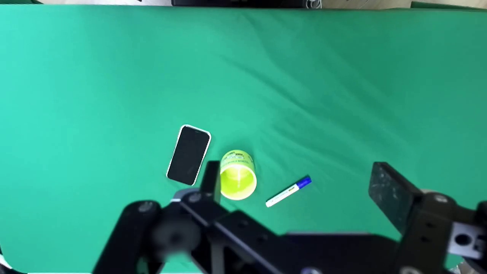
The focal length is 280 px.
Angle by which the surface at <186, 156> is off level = 1°
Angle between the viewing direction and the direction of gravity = 18°
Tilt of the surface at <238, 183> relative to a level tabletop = 55°
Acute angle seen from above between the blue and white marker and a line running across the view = 36°
